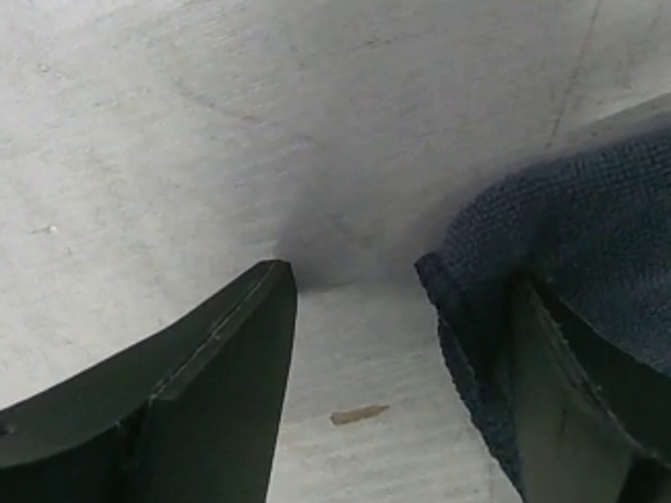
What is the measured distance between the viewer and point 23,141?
0.487 feet

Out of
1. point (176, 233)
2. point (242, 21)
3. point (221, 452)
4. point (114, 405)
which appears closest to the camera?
point (114, 405)

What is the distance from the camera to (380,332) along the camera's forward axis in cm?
16.0

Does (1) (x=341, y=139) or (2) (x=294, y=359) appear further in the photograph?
(2) (x=294, y=359)

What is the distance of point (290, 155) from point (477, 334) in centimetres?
4.9

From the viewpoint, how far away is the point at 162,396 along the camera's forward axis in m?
0.090

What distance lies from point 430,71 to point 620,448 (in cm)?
7.9

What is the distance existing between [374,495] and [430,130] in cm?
8.7

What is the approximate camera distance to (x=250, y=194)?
0.148 meters

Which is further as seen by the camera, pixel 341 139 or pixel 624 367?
pixel 341 139

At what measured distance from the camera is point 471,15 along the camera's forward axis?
12.7cm

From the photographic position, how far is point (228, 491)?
0.113 metres

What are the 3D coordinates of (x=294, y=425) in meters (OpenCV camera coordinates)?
(-0.008, 0.036, 0.175)

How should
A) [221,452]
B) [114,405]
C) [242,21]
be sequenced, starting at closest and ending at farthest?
1. [114,405]
2. [221,452]
3. [242,21]

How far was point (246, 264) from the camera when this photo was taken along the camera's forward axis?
15.6 centimetres

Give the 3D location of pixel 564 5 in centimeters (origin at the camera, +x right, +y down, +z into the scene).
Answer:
(3.7, -3.9, 12.4)

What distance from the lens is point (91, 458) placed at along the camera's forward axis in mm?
70

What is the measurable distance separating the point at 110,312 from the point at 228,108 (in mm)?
51

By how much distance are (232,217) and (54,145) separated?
0.110 feet

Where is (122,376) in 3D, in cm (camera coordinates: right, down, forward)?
(-2.4, 1.4, 9.7)

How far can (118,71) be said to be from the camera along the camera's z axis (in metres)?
0.140

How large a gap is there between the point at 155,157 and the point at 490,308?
0.067 metres

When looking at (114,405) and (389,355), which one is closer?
(114,405)
